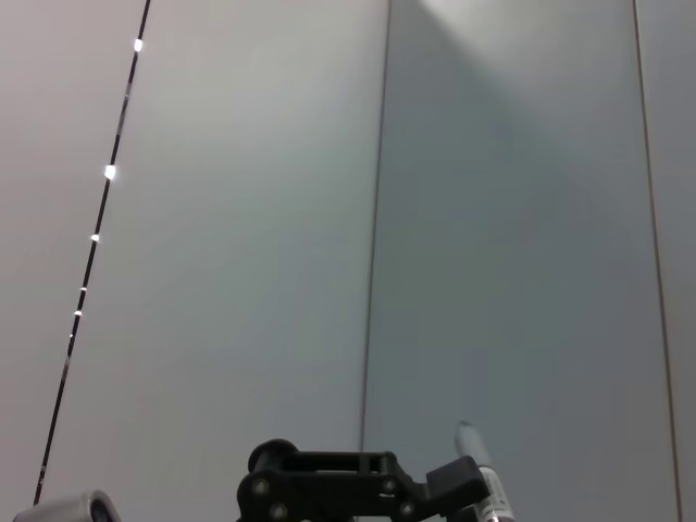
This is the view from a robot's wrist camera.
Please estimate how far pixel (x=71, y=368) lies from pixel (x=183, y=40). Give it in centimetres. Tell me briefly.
The segment joining pixel (x=71, y=368) and pixel (x=183, y=40) has a length of 46.3 cm.

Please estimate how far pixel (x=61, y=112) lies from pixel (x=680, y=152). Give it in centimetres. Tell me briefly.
The segment joining pixel (x=61, y=112) and pixel (x=680, y=152) has a length of 67.2 cm.

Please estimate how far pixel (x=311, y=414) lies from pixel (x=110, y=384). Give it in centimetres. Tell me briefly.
The segment joining pixel (x=311, y=414) and pixel (x=110, y=384) has a length of 23.6 cm.

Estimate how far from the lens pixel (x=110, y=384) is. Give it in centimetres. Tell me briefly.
Along the camera's viewing axis, pixel (x=110, y=384) is 71.7 cm out.

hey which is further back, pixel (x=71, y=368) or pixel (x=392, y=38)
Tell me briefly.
Of pixel (x=71, y=368) and pixel (x=392, y=38), the one sitting further away is pixel (x=392, y=38).

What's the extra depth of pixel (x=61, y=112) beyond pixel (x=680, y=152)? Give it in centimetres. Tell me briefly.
Subtracting the depth of pixel (x=680, y=152) from that of pixel (x=61, y=112) gives 25.1 cm.

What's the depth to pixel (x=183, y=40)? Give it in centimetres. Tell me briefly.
The camera sees pixel (x=183, y=40) at a depth of 90.2 cm.

